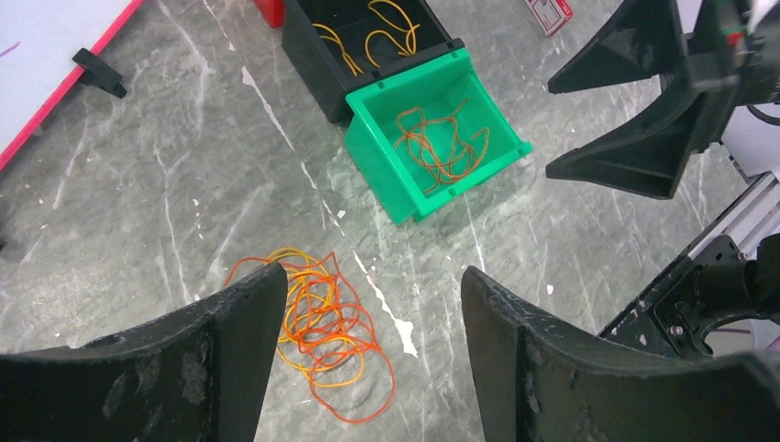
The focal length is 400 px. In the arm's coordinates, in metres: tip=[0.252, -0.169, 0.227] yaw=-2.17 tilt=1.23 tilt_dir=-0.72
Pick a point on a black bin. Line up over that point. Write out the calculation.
Black bin: at (320, 64)
Spot straight below the gripper: (300, 316)
Gap right in the picture: about -0.009 m (measured in the arm's xy plane; from this camera angle, the point appears right of the landing spot)
Gap up in the picture: about 0.210 m
Picture right, in the arm's axes = (cos(yaw), sin(yaw)) = (cos(-2.17), sin(-2.17)) = (-0.564, -0.826)
Picture up, in the arm's axes = (-sin(yaw), cos(yaw)) = (0.826, -0.564)
Move = gap right * picture right + gap up * picture up = -0.009 * (-0.564, -0.826) + 0.210 * (0.826, -0.564) = (0.179, -0.111) m
New position = tip + move = (0.252, -0.169) + (0.179, -0.111) = (0.431, -0.280) m
Distance to move = sqrt(0.179^2 + (-0.111)^2) = 0.211 m
Lined up to begin with (within 0.02 m)? 0.211 >= 0.02, so no
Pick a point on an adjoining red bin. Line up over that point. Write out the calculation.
Adjoining red bin: at (274, 17)
Spot straight below the gripper: (300, 316)
Gap right in the picture: about -0.054 m
Gap up in the picture: about 0.290 m
Picture right, in the arm's axes = (cos(yaw), sin(yaw)) = (cos(-2.17), sin(-2.17)) = (-0.564, -0.826)
Picture up, in the arm's axes = (-sin(yaw), cos(yaw)) = (0.826, -0.564)
Move = gap right * picture right + gap up * picture up = -0.054 * (-0.564, -0.826) + 0.290 * (0.826, -0.564) = (0.270, -0.119) m
New position = tip + move = (0.252, -0.169) + (0.270, -0.119) = (0.522, -0.288) m
Distance to move = sqrt(0.270^2 + (-0.119)^2) = 0.295 m
Lined up to begin with (within 0.02 m)? 0.295 >= 0.02, so no
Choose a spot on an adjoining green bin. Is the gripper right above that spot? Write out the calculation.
Adjoining green bin: at (434, 87)
Spot straight below the gripper: (300, 316)
Gap right in the picture: about 0.110 m
Gap up in the picture: about 0.231 m
Picture right, in the arm's axes = (cos(yaw), sin(yaw)) = (cos(-2.17), sin(-2.17)) = (-0.564, -0.826)
Picture up, in the arm's axes = (-sin(yaw), cos(yaw)) = (0.826, -0.564)
Move = gap right * picture right + gap up * picture up = 0.110 * (-0.564, -0.826) + 0.231 * (0.826, -0.564) = (0.129, -0.221) m
New position = tip + move = (0.252, -0.169) + (0.129, -0.221) = (0.381, -0.390) m
Distance to move = sqrt(0.129^2 + (-0.221)^2) = 0.256 m
Lined up (within 0.02 m)? 0.256 >= 0.02, so no
